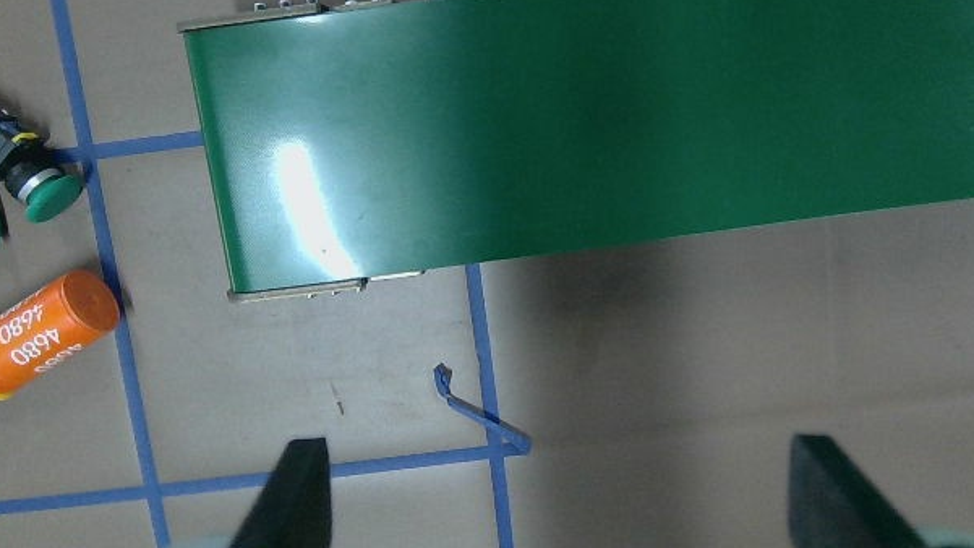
sideways alignment to the long dark green conveyor belt near <631, 117> (inches; positive means left)	-2
the long dark green conveyor belt near <631, 117> forward separation from fingertips along the approach axis (inches)	10
